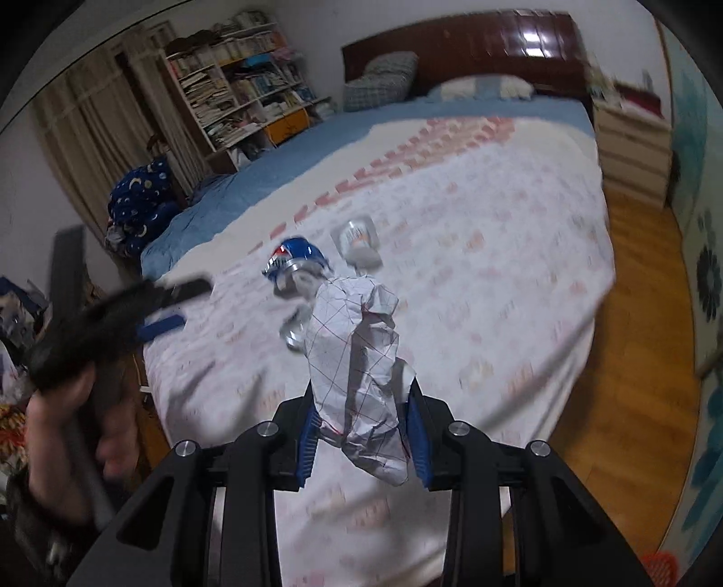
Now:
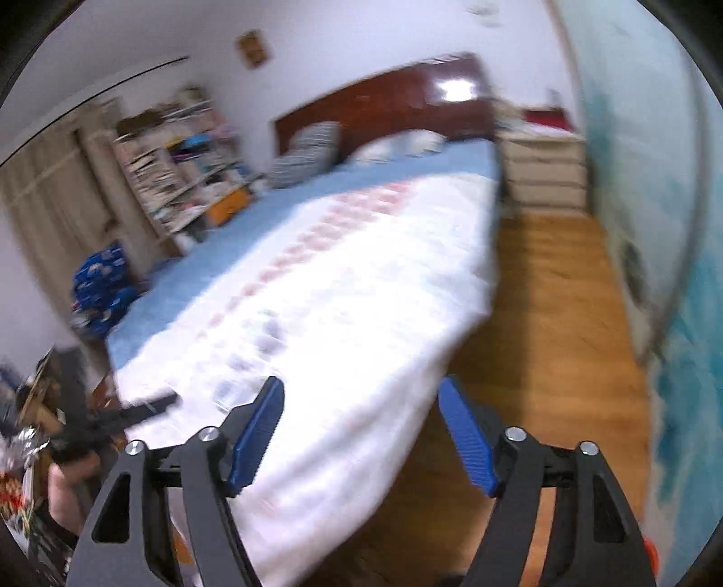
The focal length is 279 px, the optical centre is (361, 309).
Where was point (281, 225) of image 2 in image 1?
[356, 142]
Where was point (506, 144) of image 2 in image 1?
[597, 111]
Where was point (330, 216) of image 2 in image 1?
[419, 137]
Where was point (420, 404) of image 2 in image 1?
[570, 366]
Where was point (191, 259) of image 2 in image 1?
[245, 173]
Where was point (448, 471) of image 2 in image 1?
hidden
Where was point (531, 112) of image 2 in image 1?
[621, 87]
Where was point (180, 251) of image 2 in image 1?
[233, 166]
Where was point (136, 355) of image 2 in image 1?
[173, 268]
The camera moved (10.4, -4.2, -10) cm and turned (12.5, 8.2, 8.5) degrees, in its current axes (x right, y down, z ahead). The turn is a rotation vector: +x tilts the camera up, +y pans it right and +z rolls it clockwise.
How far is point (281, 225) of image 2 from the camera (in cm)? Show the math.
Match in image 1: (356, 142)
Lens distortion: too large to triangulate
Estimated depth ~ 108.1 cm
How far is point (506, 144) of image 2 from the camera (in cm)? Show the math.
Match in image 1: (597, 111)
Lens distortion: too large to triangulate
Estimated depth ~ 115.3 cm
